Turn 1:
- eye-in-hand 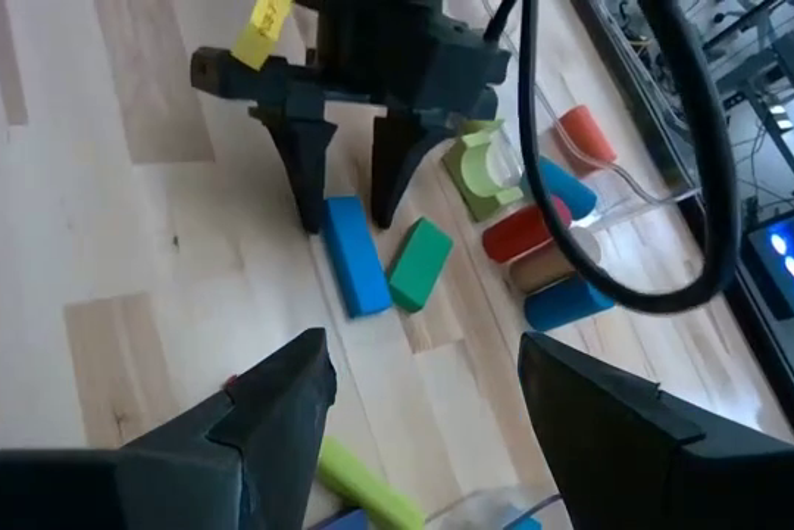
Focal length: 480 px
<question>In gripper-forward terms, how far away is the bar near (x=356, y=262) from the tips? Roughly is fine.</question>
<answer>18 cm ahead.</answer>
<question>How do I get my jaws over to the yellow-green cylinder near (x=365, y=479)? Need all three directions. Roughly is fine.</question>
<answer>2 cm to the left, 12 cm down and 9 cm forward, relative to the hand.</answer>
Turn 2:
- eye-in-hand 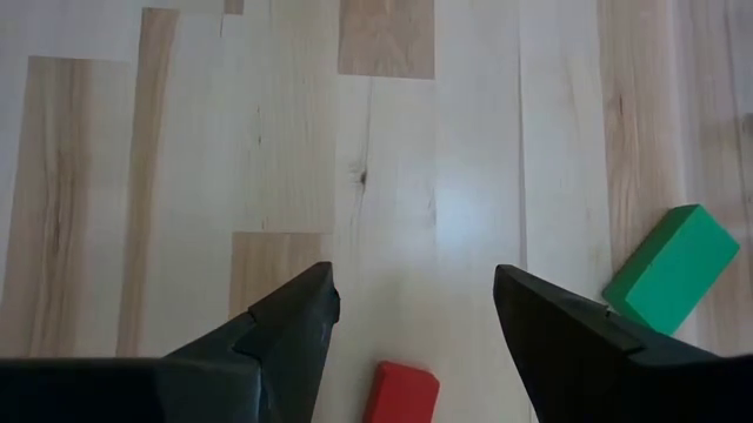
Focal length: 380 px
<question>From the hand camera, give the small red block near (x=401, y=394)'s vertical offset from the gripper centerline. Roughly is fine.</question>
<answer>Estimate: 6 cm down.</answer>
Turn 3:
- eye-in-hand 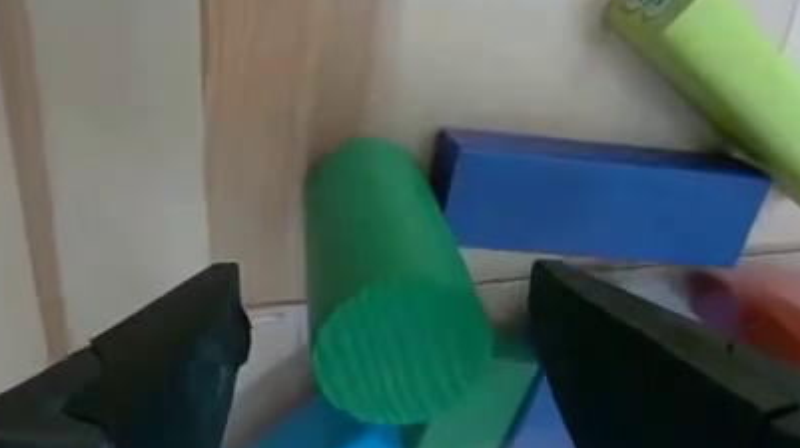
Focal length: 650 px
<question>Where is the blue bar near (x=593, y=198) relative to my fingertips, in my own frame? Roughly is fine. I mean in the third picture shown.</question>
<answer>Go 5 cm to the right, 0 cm up and 4 cm forward.</answer>
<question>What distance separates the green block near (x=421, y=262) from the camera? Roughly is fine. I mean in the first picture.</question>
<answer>31 cm.</answer>
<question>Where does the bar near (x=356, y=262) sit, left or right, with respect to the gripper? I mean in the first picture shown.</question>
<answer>Left!</answer>
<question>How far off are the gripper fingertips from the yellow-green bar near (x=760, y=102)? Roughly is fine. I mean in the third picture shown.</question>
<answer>The fingertips are 8 cm from the yellow-green bar near (x=760, y=102).</answer>
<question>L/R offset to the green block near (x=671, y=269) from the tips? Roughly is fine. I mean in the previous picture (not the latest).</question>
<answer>About 12 cm to the right.</answer>
